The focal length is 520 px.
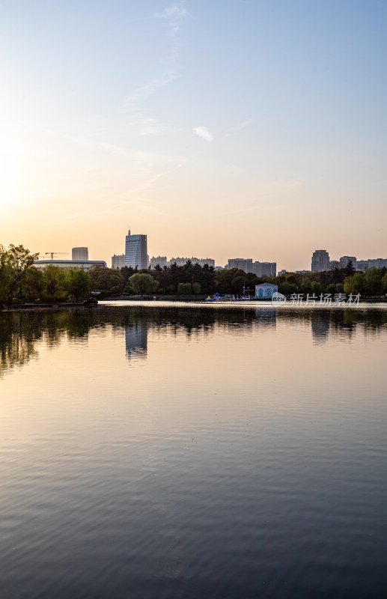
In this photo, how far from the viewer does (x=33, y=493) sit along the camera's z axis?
932 centimetres

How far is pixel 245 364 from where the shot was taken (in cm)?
2516

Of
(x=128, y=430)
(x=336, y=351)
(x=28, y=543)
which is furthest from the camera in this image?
(x=336, y=351)

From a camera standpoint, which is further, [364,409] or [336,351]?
[336,351]

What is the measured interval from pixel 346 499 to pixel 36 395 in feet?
38.8

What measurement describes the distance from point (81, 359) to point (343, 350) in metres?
15.2

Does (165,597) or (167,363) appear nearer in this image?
(165,597)

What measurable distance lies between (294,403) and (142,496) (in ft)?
28.0

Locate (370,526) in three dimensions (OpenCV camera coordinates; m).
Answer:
(2.72, 3.50, 7.99)

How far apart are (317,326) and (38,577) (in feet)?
151

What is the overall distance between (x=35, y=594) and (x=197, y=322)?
5094 centimetres

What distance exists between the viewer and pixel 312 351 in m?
30.4

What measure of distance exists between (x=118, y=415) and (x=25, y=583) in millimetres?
8581

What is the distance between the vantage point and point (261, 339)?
1503 inches

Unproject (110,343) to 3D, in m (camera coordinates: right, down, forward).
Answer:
(-5.49, 2.89, 34.31)

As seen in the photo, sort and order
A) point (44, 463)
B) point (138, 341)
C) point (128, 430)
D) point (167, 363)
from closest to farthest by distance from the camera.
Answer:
point (44, 463)
point (128, 430)
point (167, 363)
point (138, 341)

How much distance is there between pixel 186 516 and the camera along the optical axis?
832 centimetres

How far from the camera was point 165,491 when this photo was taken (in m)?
9.36

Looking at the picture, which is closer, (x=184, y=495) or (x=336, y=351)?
(x=184, y=495)

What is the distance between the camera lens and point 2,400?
55.1 ft

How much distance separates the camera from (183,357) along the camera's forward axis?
27.4 metres

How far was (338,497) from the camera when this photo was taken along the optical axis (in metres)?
9.09

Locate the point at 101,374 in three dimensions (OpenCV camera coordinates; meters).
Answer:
(-3.95, 3.19, 22.27)
